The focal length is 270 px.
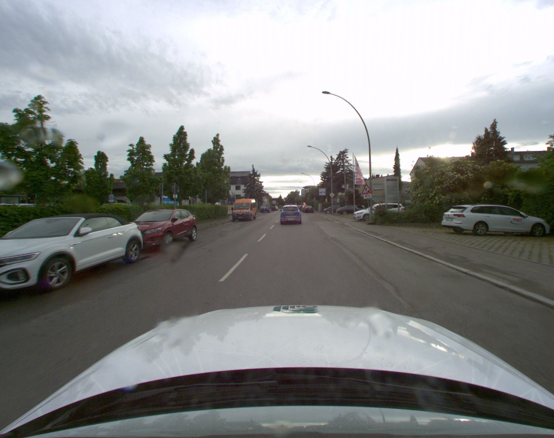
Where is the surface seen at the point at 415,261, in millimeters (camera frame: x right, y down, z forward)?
(3683, 1094, 7016)

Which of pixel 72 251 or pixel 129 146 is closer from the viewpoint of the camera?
pixel 72 251

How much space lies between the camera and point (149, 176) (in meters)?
18.0

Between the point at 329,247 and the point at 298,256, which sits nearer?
the point at 298,256

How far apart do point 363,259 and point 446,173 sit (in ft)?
47.2

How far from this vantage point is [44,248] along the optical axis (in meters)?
5.62

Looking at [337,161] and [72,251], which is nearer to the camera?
[72,251]

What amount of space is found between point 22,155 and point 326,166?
54.2 metres

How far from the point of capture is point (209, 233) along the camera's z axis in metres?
17.0

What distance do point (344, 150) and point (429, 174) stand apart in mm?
31174

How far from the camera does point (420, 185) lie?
2336 centimetres

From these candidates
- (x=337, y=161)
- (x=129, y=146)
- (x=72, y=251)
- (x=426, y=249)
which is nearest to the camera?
(x=72, y=251)

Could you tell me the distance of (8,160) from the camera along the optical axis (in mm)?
11090

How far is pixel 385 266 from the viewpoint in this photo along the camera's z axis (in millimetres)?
6515

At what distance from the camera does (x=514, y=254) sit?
23.3 feet

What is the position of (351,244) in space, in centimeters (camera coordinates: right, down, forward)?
(290, 95, 1034)

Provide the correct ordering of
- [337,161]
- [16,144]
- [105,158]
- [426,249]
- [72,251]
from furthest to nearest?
[337,161], [105,158], [16,144], [426,249], [72,251]

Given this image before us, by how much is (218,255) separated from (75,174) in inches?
302

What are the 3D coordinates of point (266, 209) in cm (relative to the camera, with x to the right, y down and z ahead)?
(-223, -230, 6140)

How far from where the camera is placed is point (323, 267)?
657 centimetres

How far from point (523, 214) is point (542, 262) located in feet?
25.7

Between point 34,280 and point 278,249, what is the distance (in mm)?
6091

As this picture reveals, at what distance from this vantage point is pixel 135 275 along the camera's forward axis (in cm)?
672
